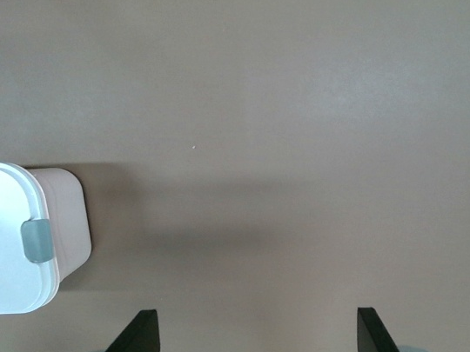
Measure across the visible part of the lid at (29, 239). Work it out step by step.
Real size: about 22.0 cm
Edge pixels: (29, 173), (29, 311)
Size in pixels = 311 - 173 = 138 px
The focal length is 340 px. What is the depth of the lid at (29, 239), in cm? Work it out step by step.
Distance from the camera = focal length * real size / size in pixels = 340 * 22.0 / 138 = 54.2 cm
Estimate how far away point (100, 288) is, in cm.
68.5
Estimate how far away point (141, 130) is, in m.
0.62
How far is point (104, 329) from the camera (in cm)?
70.3
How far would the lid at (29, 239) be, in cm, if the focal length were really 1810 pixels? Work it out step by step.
Distance from the camera = focal length * real size / size in pixels = 1810 * 22.0 / 138 = 288.6 cm
